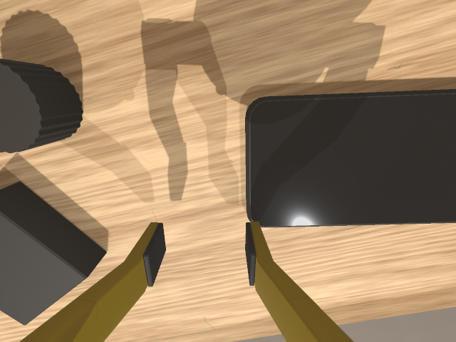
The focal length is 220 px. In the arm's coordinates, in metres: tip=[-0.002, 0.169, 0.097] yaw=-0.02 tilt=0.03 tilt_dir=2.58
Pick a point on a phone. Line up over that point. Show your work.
Phone: at (351, 159)
Where the gripper would land: (209, 213)
Offset right in the image: about 0.071 m
Offset up in the image: about 0.035 m
Image right, in the arm's axes = (cos(yaw), sin(yaw)) = (cos(-0.02), sin(-0.02)) = (1.000, -0.020)
Image up, in the arm's axes = (-sin(yaw), cos(yaw)) = (0.020, 1.000)
Move = offset right * image right + offset up * image up = 0.071 * (1.000, -0.020) + 0.035 * (0.020, 1.000) = (0.072, 0.034) m
New position = tip + move = (-0.002, 0.169) + (0.072, 0.034) = (0.070, 0.203) m
Distance to move = sqrt(0.072^2 + 0.034^2) = 0.080 m
Lined up to begin with (within 0.02 m)? 0.080 >= 0.02, so no
